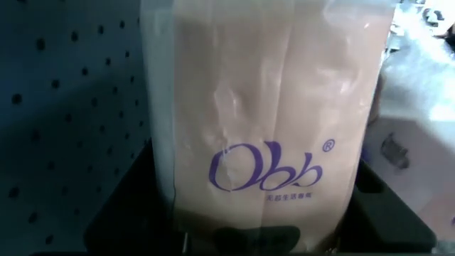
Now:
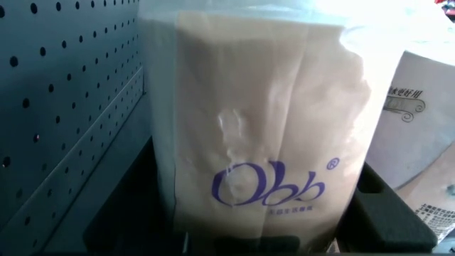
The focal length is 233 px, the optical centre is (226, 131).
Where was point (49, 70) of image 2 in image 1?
[143, 113]
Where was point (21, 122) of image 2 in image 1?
[127, 147]
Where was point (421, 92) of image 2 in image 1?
[407, 150]
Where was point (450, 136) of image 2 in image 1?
[427, 195]
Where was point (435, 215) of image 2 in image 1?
out of view
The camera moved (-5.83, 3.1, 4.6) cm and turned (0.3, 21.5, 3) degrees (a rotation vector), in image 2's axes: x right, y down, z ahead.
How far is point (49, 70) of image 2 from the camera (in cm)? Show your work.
Match in image 1: (143, 113)
Lens distortion: small
With the camera's turn undone = (143, 113) rotated by (-0.3, -21.5, -3) degrees = (22, 118)
Disparity in y = 118 − 70 = 48 px
Pixels from centre = 118 − 131 = -13 px
Depth = (focal length × move down − pixels from centre × move ahead) / disparity = (233 × 3.1 − (-13) × 4.6) / 48 = (722.3 − (-59.8)) / 48 = 782.1 / 48 = 16.3 cm
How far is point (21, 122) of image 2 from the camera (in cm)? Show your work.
Match in image 1: (127, 147)
Lens distortion: small
With the camera's turn undone = (127, 147) rotated by (-0.3, -21.5, -3) degrees = (-2, 162)
Disparity in y = 162 − 122 = 40 px
Pixels from centre = 162 − 131 = 31 px
Depth = (focal length × move down − pixels from centre × move ahead) / disparity = (233 × 3.1 − 31 × 4.6) / 40 = (722.3 − 142.6) / 40 = 579.7 / 40 = 14.5 cm
